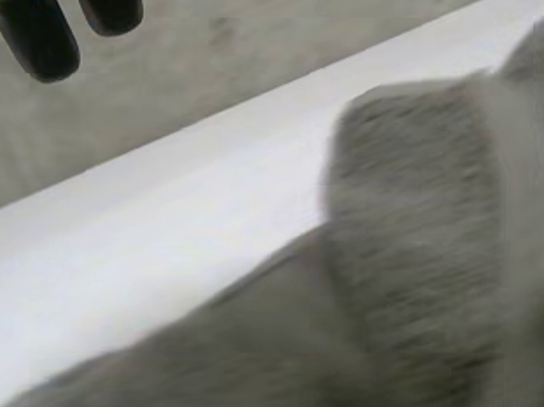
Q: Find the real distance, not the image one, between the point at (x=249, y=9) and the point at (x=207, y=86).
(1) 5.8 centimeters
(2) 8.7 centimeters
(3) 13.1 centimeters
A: (2) 8.7 centimeters
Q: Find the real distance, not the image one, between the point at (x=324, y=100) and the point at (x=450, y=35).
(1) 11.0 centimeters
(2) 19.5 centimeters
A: (2) 19.5 centimeters
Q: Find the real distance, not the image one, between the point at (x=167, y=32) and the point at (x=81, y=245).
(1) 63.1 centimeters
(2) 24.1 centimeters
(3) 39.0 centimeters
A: (2) 24.1 centimeters
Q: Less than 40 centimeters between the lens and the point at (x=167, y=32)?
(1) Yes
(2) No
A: (2) No
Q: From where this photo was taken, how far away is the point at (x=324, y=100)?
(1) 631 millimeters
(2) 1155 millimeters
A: (1) 631 millimeters
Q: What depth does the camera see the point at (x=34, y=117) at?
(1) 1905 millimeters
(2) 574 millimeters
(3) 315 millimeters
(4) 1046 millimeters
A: (2) 574 millimeters
